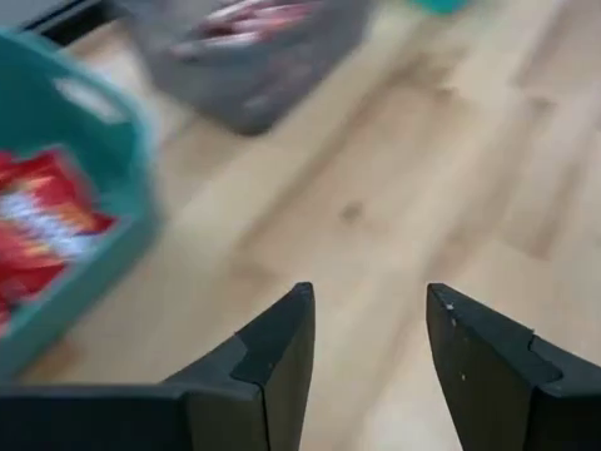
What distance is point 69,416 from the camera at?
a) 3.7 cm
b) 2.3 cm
a)
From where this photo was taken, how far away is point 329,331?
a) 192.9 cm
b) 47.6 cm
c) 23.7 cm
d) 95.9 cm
c)
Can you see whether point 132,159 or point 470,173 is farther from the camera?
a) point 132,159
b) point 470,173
b)
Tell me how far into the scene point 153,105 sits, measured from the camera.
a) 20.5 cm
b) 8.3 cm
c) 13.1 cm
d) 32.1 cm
d)
